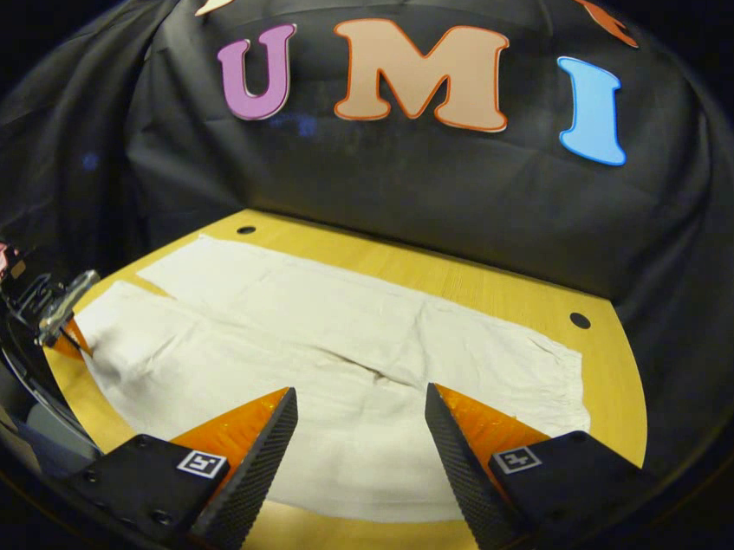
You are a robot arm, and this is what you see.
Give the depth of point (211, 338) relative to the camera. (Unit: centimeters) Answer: 34.1 centimeters
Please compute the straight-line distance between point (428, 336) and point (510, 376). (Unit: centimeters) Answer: 14.0 centimeters
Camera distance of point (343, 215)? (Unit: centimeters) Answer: 62.0 centimeters
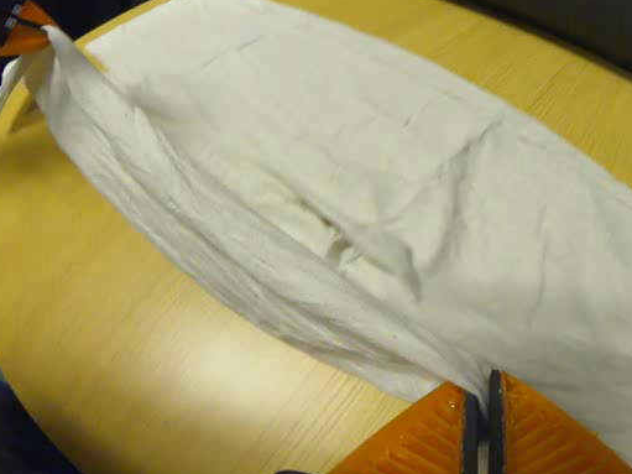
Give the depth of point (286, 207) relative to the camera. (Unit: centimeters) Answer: 27.1 centimeters
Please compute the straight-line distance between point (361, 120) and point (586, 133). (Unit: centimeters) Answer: 22.0 centimeters
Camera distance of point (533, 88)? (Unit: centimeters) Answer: 33.9 centimeters
